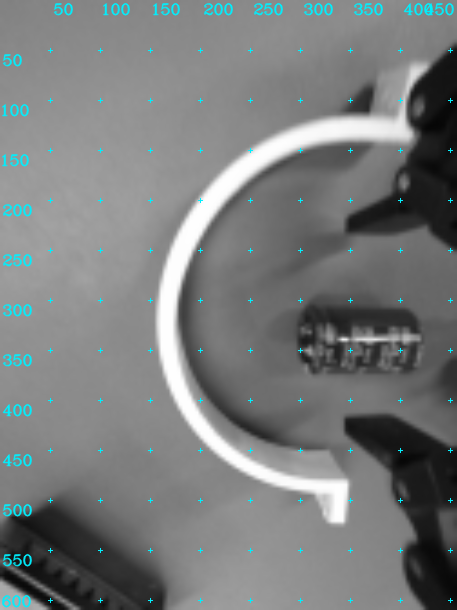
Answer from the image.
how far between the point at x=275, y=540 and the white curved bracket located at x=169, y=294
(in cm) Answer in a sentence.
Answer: The actual distance between the point at x=275, y=540 and the white curved bracket located at x=169, y=294 is close to 15.6 cm.
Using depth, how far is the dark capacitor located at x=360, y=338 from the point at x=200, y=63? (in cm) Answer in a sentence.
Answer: The Euclidean distance from the dark capacitor located at x=360, y=338 to the point at x=200, y=63 measures 12.4 cm.
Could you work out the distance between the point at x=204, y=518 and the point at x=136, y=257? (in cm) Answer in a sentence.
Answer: The distance from the point at x=204, y=518 to the point at x=136, y=257 is 14.1 cm.
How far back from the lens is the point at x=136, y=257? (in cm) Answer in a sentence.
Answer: From where the picture was taken, the point at x=136, y=257 is about 15.5 cm away.
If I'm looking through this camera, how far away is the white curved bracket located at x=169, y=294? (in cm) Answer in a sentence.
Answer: Measured from the camera, the white curved bracket located at x=169, y=294 is 14.0 cm away.
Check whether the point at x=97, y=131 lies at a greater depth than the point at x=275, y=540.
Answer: No
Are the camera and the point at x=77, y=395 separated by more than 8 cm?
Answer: Yes
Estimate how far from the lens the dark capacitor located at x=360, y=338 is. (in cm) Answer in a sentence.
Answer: The distance between the lens and the dark capacitor located at x=360, y=338 is 14.7 cm.
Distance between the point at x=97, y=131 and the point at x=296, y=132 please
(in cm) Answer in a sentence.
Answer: The distance of the point at x=97, y=131 from the point at x=296, y=132 is about 7.6 cm.
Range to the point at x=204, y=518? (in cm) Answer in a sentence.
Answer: The point at x=204, y=518 sits 19.3 cm from the camera.
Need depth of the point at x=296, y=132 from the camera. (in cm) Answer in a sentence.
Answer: From the lens, the point at x=296, y=132 is about 13.4 cm away.
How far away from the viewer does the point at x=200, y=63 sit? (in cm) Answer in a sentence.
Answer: The estimated depth of the point at x=200, y=63 from the camera is 14.0 cm.
